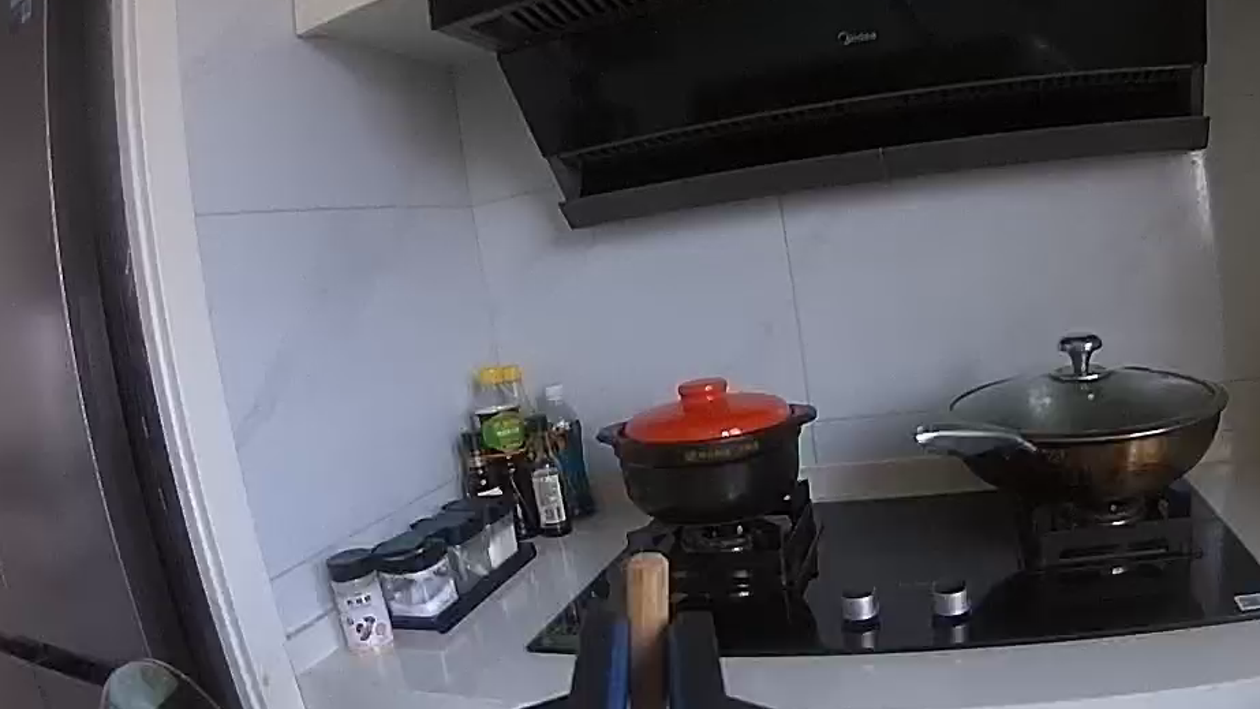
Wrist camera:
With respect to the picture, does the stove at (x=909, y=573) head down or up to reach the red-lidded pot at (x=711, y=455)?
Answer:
up
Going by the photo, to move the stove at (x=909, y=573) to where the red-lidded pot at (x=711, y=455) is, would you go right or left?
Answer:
left
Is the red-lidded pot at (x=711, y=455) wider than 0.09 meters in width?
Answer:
yep
